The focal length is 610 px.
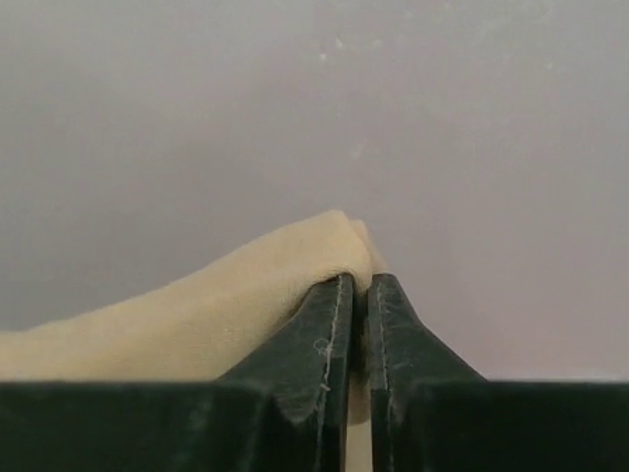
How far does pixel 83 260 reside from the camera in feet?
1.858

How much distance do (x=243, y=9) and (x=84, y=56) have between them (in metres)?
0.123

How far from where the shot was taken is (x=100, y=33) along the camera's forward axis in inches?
17.10

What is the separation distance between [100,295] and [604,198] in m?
0.460

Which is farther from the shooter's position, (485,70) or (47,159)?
(47,159)

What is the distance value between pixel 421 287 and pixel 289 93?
0.217 m

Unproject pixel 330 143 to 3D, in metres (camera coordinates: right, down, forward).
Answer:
(0.014, -0.071, 0.469)

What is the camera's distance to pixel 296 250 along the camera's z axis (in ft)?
0.469

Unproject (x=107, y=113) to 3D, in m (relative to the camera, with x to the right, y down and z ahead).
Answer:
(-0.155, -0.094, 0.473)

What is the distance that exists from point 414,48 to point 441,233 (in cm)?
16.5

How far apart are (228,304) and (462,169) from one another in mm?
360

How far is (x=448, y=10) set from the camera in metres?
0.397

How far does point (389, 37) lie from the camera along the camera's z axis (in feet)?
1.355

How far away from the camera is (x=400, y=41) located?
414mm

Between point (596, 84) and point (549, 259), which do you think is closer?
point (596, 84)

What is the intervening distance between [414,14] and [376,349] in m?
0.354

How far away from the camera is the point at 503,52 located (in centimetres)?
41.0

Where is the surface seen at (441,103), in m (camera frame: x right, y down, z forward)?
(0.094, -0.098, 0.438)

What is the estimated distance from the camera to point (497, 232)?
0.504 m

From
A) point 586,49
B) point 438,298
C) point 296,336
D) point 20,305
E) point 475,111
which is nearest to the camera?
point 296,336

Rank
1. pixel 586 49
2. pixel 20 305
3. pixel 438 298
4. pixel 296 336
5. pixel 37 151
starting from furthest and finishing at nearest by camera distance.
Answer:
pixel 20 305
pixel 438 298
pixel 37 151
pixel 586 49
pixel 296 336

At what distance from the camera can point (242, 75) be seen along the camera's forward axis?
442mm

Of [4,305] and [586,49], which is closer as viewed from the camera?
[586,49]
